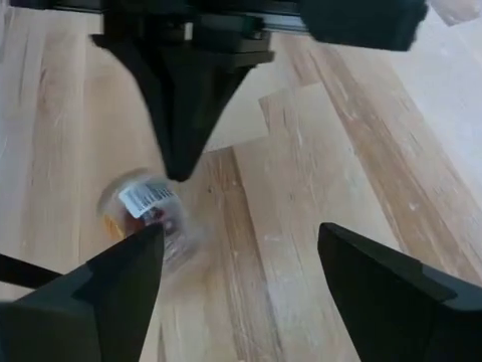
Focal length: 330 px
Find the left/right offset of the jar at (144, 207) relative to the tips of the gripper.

44 mm to the left

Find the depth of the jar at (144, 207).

roughly 154 mm

